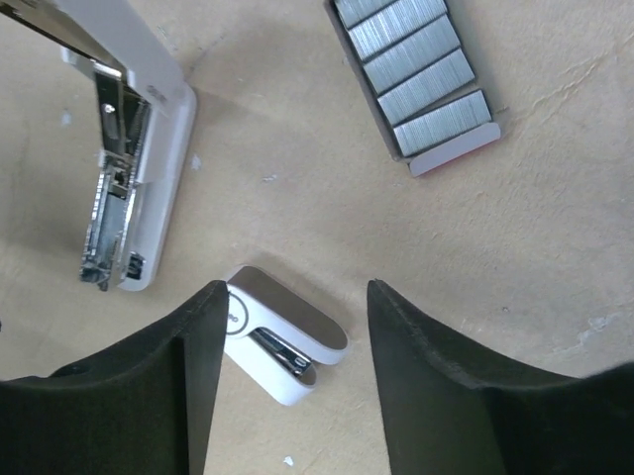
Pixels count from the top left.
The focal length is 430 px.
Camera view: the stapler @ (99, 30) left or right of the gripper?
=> The answer is left.
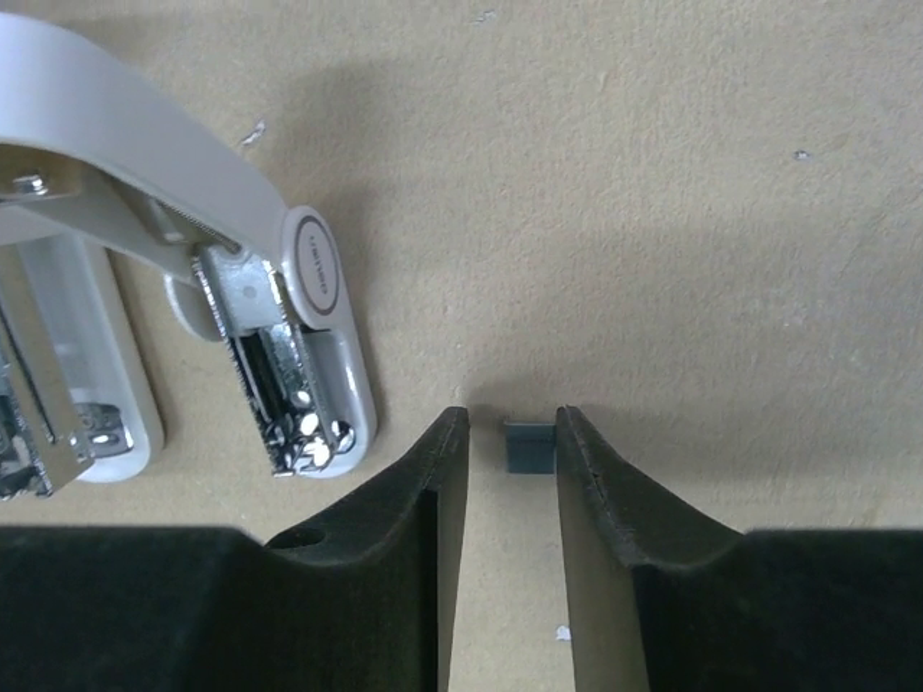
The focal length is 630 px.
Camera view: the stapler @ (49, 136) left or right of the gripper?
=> The answer is left.
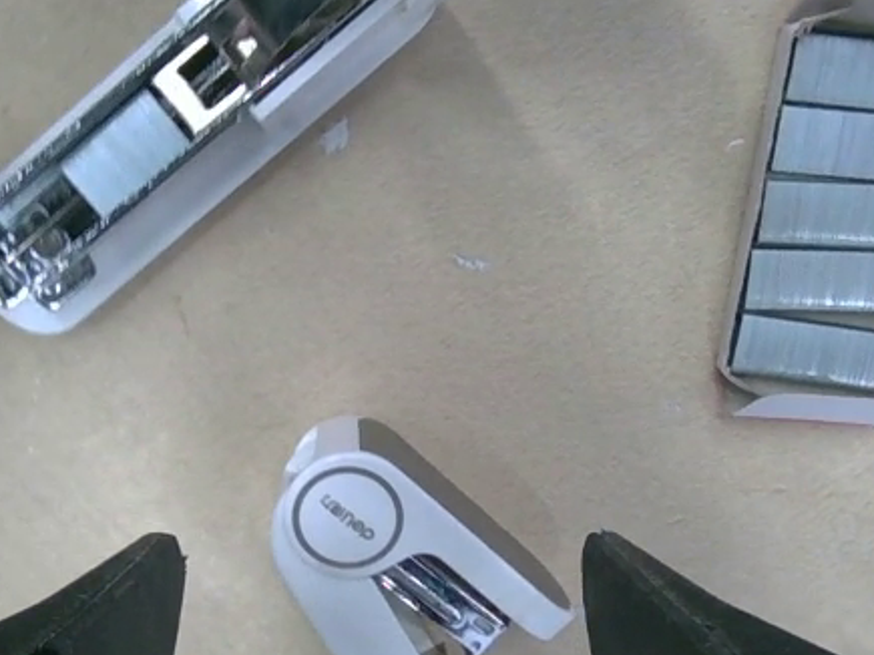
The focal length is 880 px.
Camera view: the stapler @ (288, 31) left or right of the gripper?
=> The answer is left.
